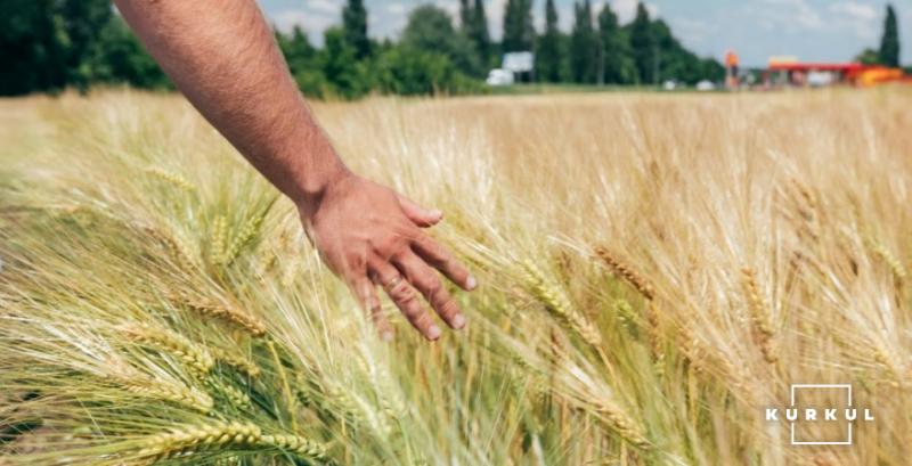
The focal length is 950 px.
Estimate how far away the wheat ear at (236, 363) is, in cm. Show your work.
Edges: (217, 354), (261, 373)
Real size ≈ 5.6 cm
Size in the image = √((261 − 217)² + (373 − 354)²) = 48 px
Depth = focal length × real size ÷ size in the image = 950 × 5.6 ÷ 48 = 110.8 cm
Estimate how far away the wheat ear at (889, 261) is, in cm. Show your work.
Edges: (868, 237), (906, 278)
Real size ≈ 8.7 cm
Size in the image = √((906 − 868)² + (278 − 237)²) = 56 px
Depth = focal length × real size ÷ size in the image = 950 × 8.7 ÷ 56 = 147.6 cm
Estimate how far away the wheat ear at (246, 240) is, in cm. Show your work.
Edges: (262, 218), (223, 264)
Real size ≈ 9.5 cm
Size in the image = √((262 − 223)² + (264 − 218)²) = 60 px
Depth = focal length × real size ÷ size in the image = 950 × 9.5 ÷ 60 = 150.4 cm
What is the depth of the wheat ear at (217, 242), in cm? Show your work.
Edges: (221, 215), (215, 264)
Real size ≈ 7.8 cm
Size in the image = √((221 − 215)² + (264 − 215)²) = 49 px
Depth = focal length × real size ÷ size in the image = 950 × 7.8 ÷ 49 = 151.2 cm
